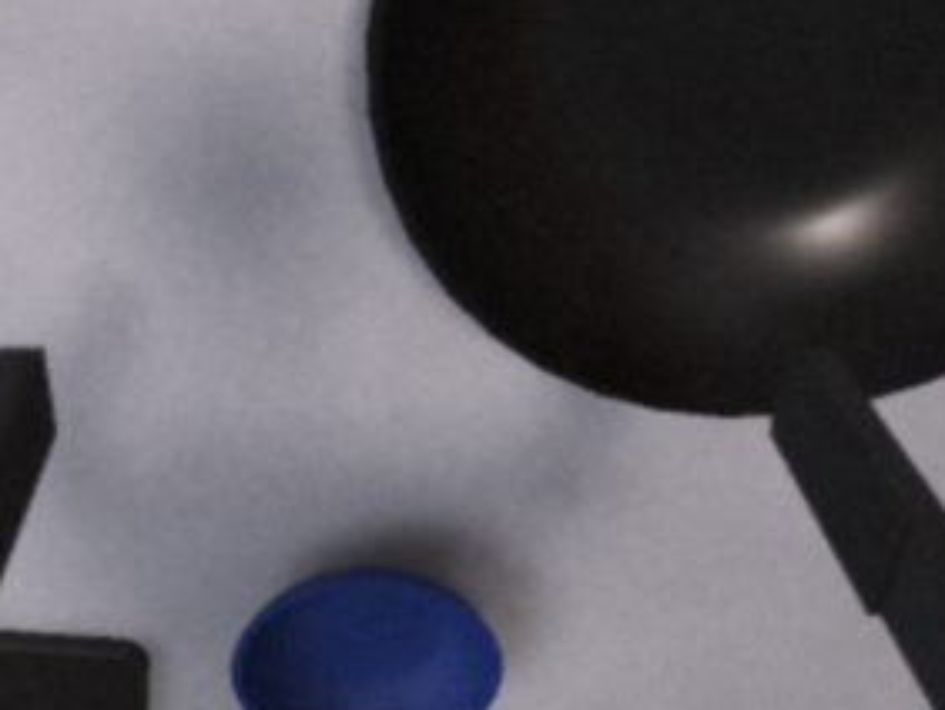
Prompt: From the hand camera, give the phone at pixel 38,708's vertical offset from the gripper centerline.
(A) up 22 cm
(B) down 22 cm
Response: B

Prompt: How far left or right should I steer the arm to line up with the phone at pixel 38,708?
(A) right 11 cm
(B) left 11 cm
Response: B

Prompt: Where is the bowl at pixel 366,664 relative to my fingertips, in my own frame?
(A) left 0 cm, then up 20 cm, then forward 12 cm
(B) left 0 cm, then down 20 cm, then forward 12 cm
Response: B

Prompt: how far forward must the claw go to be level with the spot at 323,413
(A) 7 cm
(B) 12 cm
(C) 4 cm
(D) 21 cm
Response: B

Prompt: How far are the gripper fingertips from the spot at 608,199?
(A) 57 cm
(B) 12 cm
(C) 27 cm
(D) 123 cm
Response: B

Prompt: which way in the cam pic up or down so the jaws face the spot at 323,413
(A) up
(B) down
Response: B

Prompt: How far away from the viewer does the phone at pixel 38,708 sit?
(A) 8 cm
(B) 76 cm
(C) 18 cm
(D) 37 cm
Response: D

